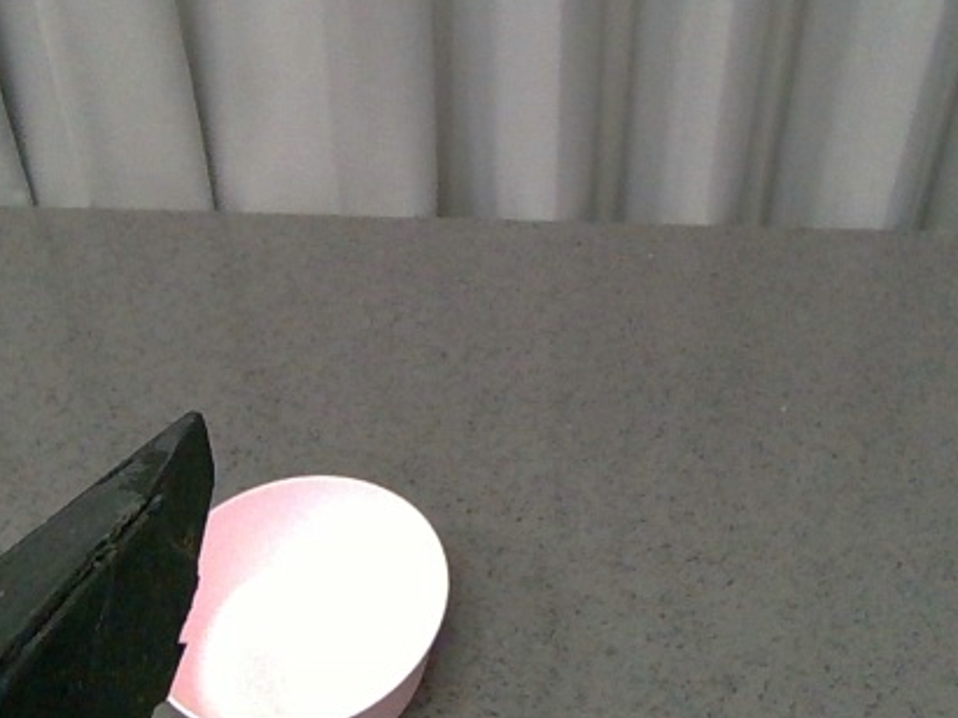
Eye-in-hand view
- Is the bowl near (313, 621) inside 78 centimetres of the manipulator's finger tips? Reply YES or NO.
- YES
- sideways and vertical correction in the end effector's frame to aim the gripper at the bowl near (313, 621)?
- left 8.9 centimetres, down 28.3 centimetres
